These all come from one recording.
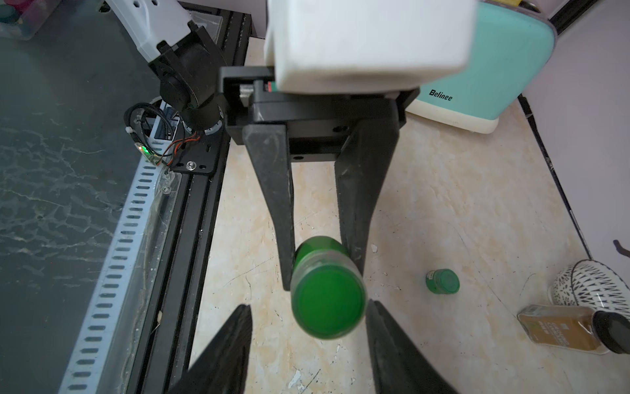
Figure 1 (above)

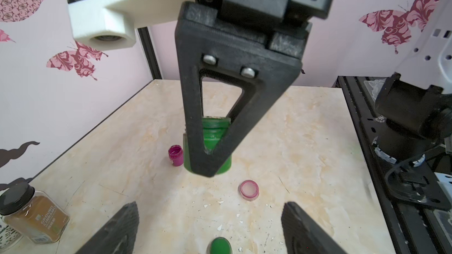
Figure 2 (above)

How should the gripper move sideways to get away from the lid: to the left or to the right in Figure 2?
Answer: Right
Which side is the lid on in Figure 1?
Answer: Right
